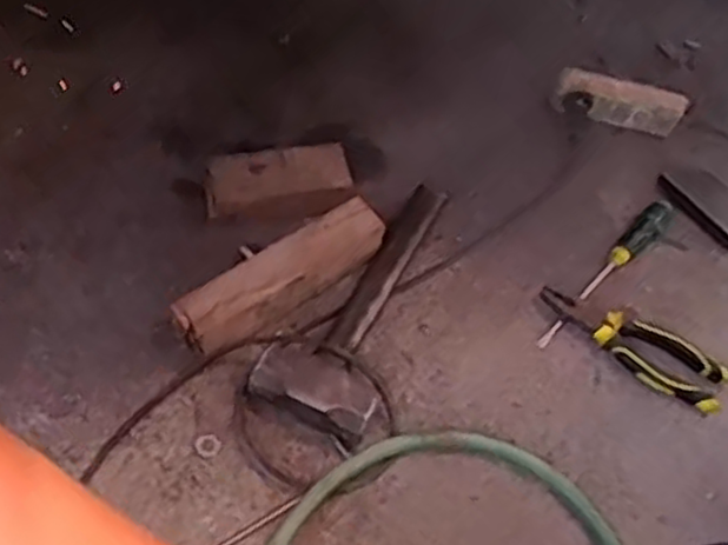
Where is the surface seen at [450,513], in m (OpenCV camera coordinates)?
(0.077, 0.215, 0.776)

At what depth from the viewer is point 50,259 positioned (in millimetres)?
879

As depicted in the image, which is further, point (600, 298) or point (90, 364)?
point (600, 298)

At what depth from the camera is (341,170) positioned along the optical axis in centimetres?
93.2

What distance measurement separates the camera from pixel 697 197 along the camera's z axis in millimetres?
996

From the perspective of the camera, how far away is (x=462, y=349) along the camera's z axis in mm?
869

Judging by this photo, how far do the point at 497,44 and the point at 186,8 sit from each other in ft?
1.42

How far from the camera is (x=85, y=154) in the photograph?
3.166ft

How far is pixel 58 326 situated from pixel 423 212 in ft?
1.31

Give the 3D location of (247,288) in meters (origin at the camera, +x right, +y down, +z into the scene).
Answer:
(-0.109, 0.015, 0.801)

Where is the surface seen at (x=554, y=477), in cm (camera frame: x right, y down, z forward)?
(17.2, 18.6, 79.5)

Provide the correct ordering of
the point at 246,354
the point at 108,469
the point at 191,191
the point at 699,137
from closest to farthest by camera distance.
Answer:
the point at 108,469 < the point at 246,354 < the point at 191,191 < the point at 699,137

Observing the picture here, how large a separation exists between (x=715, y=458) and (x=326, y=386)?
0.38 metres

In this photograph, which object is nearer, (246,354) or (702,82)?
(246,354)

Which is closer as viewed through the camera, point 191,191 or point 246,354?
point 246,354

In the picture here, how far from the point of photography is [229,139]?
995 millimetres

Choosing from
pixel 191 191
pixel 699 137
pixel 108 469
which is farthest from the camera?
pixel 699 137

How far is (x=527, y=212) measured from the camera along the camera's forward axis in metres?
0.96

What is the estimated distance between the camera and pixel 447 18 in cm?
116.9

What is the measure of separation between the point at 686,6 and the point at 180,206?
72.7 cm

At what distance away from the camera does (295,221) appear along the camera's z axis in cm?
91.0

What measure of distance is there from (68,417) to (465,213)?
0.47 metres

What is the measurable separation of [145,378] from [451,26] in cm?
65.4
